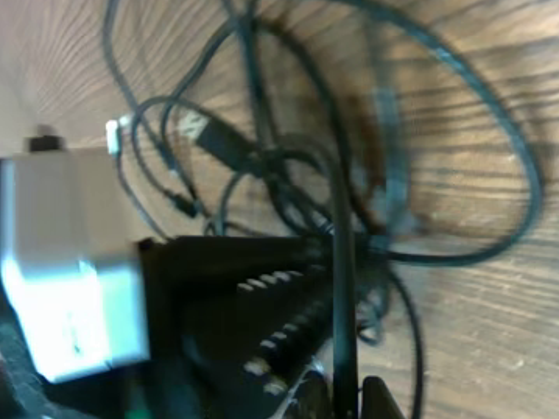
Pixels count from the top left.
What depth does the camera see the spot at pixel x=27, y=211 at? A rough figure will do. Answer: It's 12 cm away.
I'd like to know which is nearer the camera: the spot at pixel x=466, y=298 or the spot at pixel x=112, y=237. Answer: I'd say the spot at pixel x=112, y=237.
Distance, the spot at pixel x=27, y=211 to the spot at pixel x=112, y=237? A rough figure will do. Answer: ~2 cm
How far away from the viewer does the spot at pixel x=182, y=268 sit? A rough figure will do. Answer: I'd estimate 17 cm.
